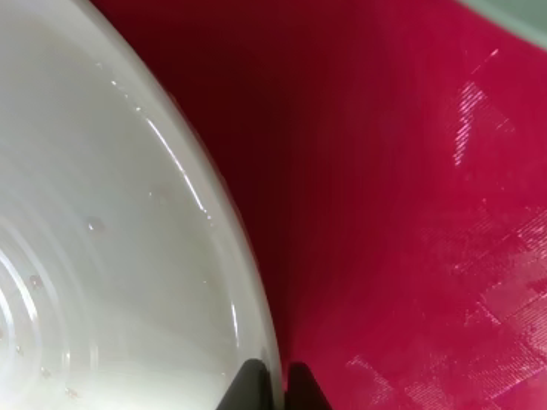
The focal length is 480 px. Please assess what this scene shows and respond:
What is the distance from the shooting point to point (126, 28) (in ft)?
0.29

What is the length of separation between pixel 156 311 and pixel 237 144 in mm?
41

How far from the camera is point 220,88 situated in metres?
0.09

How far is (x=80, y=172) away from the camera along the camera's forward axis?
9.7cm

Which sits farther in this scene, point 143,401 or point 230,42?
point 143,401

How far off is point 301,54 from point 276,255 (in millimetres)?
39

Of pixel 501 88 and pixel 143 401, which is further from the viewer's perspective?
pixel 143 401

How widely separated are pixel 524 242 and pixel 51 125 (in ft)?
0.30

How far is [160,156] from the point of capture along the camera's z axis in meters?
0.09

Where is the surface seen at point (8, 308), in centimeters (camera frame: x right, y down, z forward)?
(-6.3, 2.4, 11.3)

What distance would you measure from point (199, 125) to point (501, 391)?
79 mm

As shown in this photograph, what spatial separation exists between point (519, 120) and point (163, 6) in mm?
65

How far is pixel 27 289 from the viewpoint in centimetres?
11.0

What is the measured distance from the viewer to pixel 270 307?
0.10m

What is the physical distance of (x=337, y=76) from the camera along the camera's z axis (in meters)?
0.08

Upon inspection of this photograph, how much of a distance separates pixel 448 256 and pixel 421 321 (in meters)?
0.01

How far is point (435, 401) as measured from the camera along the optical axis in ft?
0.33

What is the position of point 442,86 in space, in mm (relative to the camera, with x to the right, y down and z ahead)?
(28, -20, 80)

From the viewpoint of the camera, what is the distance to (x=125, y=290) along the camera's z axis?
4.10 inches

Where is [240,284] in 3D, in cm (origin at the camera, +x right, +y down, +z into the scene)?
(-0.7, 1.6, 9.8)

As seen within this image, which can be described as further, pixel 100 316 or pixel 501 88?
pixel 100 316
